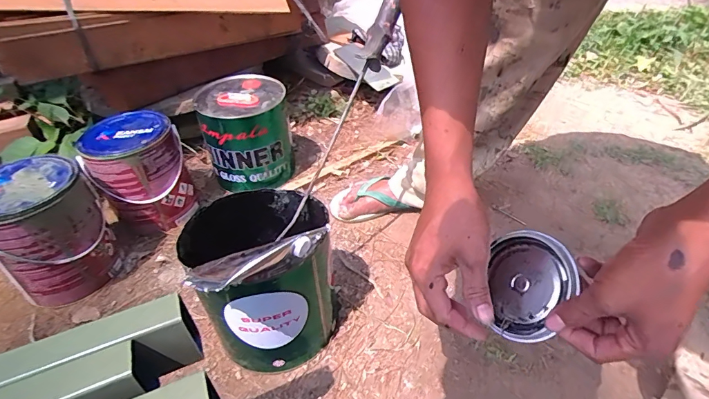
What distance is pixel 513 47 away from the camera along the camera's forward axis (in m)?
0.538

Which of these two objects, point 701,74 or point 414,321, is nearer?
point 414,321

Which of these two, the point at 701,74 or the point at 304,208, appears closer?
the point at 304,208

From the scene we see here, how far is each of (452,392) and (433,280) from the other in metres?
0.277

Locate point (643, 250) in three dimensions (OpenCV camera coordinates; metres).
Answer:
(0.206, 0.037, 0.291)

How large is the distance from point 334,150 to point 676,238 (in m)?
0.813

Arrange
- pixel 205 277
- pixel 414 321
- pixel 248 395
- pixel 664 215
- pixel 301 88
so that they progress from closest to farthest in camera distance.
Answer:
pixel 664 215 → pixel 205 277 → pixel 248 395 → pixel 414 321 → pixel 301 88

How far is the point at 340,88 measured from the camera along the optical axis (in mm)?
1224

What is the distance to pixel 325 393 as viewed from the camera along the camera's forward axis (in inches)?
22.55

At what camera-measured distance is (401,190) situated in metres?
0.815

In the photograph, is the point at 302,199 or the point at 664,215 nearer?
the point at 664,215

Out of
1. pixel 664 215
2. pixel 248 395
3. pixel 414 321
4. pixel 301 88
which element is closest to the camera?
pixel 664 215

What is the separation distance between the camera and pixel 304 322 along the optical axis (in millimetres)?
554

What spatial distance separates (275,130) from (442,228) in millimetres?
570

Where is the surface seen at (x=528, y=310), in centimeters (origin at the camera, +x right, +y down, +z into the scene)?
(16.3, 10.5, 38.5)

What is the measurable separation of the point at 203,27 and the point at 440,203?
77.5 cm

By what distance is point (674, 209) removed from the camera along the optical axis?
29.0 cm

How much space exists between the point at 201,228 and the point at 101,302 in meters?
0.296

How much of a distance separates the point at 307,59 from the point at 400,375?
0.967m

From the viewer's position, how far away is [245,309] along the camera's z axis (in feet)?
1.656

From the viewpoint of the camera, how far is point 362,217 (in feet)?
2.752

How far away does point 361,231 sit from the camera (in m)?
0.816

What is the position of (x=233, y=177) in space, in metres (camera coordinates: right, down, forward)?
(-0.262, -0.048, 0.883)
